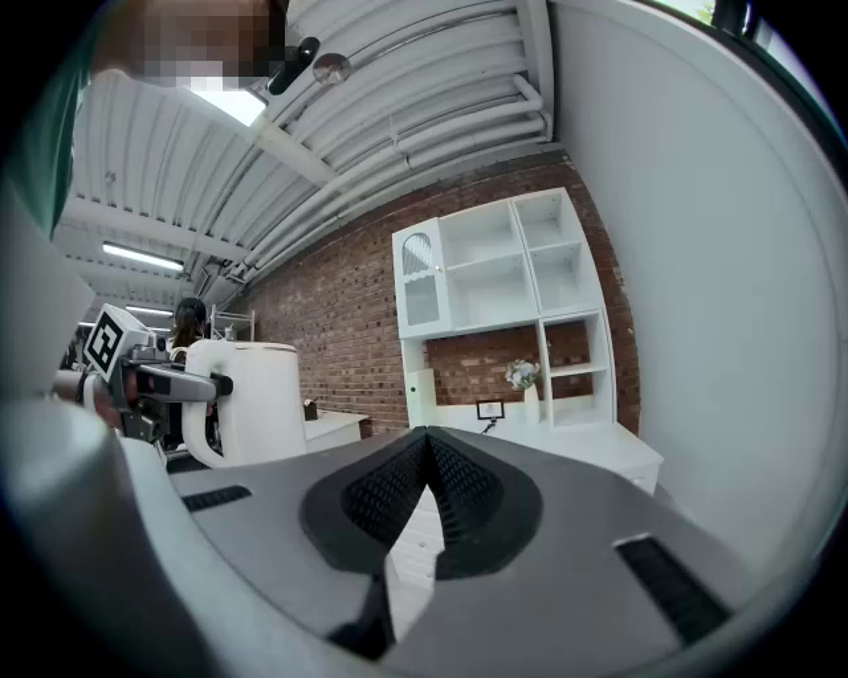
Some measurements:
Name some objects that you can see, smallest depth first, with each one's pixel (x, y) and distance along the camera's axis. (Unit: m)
- white cabinet hutch: [526, 258], 0.850 m
- white flower vase: [530, 395], 0.897 m
- small black picture frame: [486, 409], 1.079 m
- white desk: [330, 429], 1.210 m

